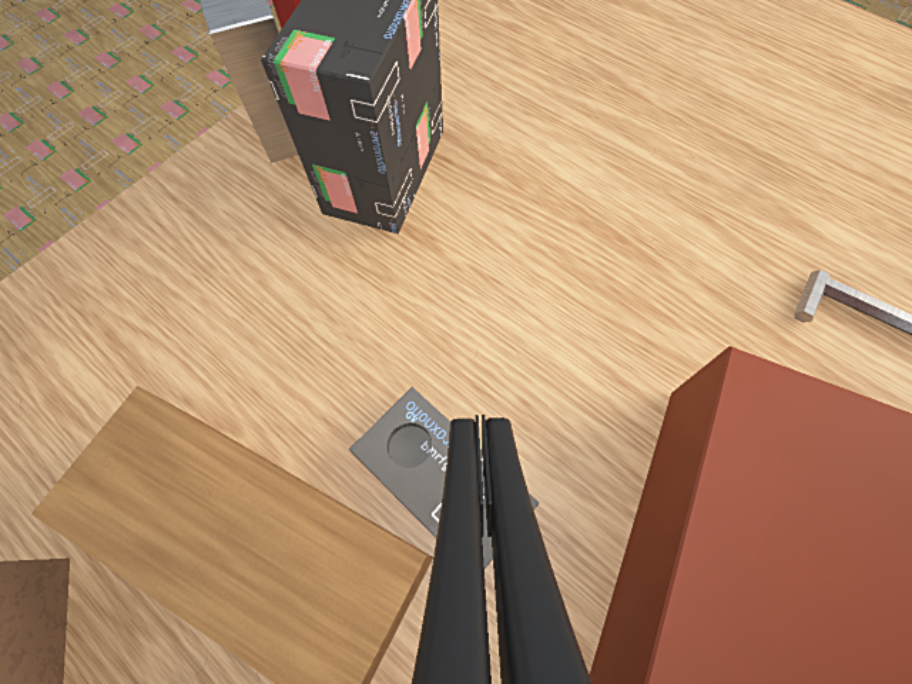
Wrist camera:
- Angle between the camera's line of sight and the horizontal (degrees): 66
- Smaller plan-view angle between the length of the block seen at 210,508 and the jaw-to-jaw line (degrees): 29
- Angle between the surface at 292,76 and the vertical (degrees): 0
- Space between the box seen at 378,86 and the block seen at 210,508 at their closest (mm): 117
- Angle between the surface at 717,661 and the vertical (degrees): 90
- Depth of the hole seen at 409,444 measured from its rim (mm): 6
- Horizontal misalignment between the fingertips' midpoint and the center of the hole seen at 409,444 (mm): 29
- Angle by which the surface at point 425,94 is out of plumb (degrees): 0
